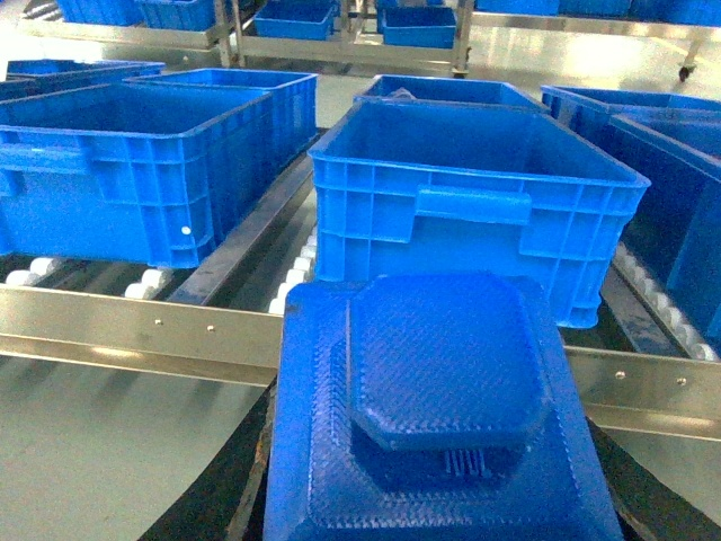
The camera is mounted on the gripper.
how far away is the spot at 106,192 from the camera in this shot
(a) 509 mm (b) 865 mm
(a)

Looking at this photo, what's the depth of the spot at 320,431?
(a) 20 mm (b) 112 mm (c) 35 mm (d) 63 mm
(d)

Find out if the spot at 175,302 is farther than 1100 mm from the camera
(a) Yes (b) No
(b)

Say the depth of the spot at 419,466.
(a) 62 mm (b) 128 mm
(a)

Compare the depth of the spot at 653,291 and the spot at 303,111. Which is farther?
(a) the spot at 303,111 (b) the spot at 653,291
(a)

